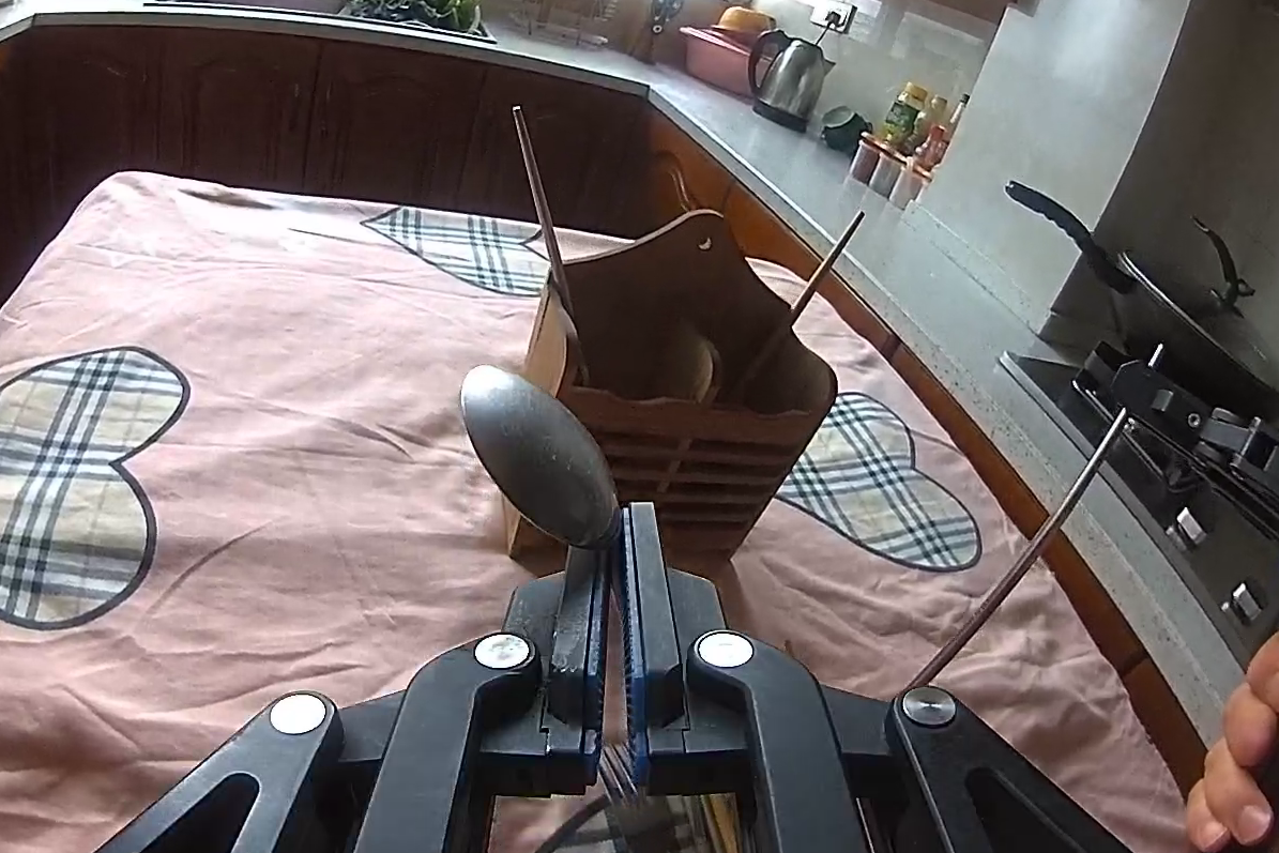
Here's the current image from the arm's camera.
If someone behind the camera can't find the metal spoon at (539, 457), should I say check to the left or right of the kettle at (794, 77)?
Left

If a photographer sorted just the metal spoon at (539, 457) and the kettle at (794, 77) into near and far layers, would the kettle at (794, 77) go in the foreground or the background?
The background

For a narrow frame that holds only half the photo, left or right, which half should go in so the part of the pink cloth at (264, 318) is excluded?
Right

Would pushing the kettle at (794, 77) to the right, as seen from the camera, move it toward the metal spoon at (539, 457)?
No

